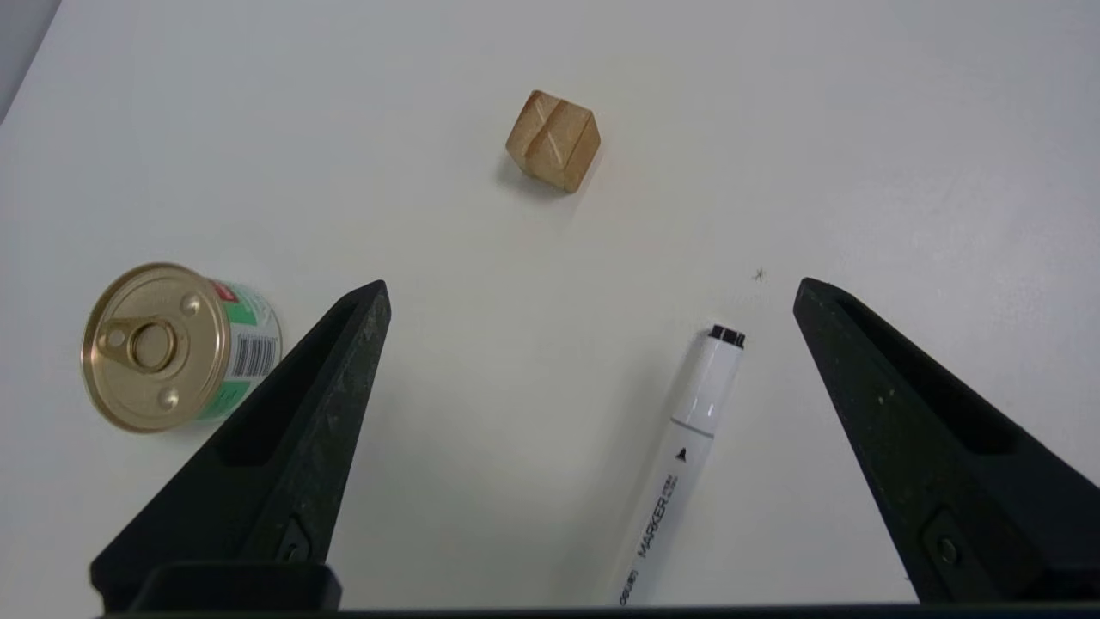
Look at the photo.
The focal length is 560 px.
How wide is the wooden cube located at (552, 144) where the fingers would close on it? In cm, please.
3.2 centimeters
